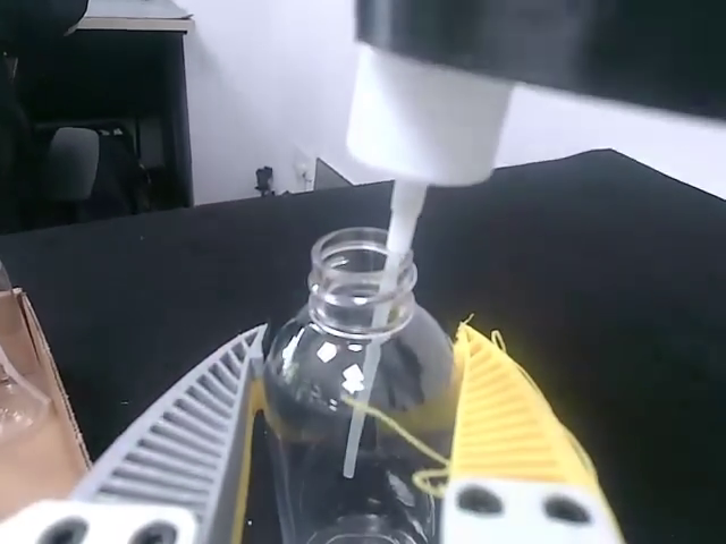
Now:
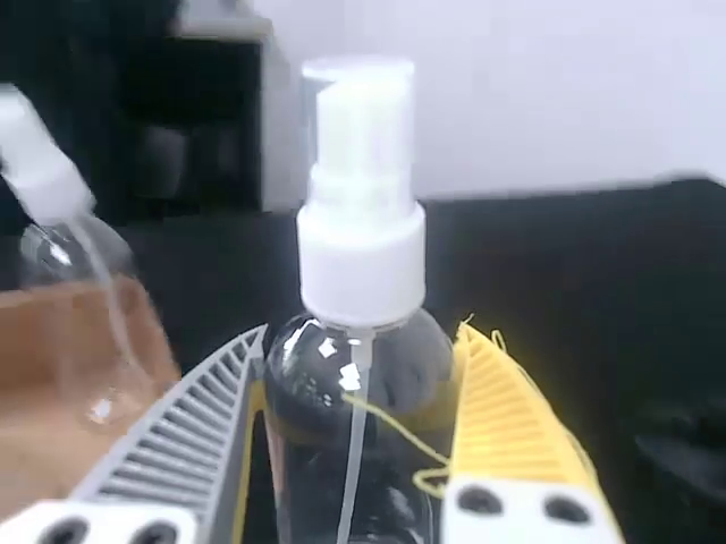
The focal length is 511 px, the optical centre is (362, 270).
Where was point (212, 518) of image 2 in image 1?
on the gripper
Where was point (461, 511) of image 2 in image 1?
on the gripper
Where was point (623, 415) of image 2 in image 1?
hidden
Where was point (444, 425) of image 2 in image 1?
moved
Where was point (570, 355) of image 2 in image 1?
hidden
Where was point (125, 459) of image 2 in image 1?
on the gripper
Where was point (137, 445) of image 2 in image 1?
on the gripper
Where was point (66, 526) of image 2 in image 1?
on the gripper
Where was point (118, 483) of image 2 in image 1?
on the gripper
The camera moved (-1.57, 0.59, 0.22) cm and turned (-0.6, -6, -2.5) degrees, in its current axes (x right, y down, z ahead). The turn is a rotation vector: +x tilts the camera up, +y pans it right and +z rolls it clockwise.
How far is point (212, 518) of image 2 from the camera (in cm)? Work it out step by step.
Same point in image 1: it moves with the camera, so can't triangulate
Depth by eye: about 7.8 cm
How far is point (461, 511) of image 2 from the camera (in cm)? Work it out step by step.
Same point in image 1: it moves with the camera, so can't triangulate
Depth by eye: about 7.5 cm
